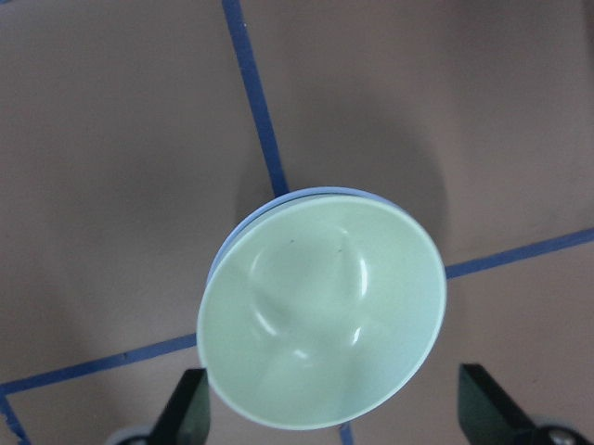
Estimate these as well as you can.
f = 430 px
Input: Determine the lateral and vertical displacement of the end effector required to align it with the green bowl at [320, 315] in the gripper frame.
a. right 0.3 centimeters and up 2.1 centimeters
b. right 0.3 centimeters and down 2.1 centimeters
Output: b
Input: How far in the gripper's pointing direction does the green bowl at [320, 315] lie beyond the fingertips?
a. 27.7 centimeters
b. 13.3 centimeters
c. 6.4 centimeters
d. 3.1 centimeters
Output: b
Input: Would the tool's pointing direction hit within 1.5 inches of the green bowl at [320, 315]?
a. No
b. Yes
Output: b
